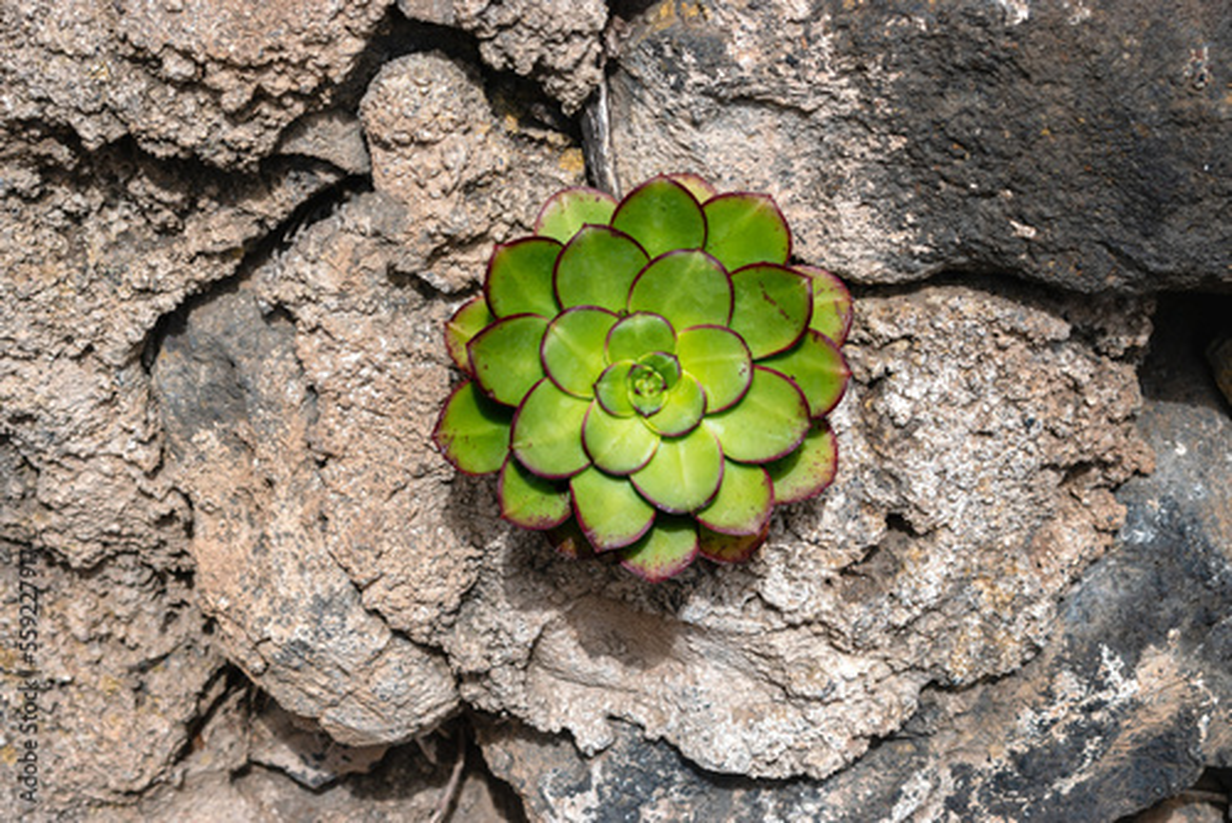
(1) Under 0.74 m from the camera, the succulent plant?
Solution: yes
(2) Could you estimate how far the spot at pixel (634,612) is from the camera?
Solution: 0.639 m
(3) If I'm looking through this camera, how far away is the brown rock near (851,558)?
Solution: 0.611 m
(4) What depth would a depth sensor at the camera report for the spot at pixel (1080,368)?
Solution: 0.604 m
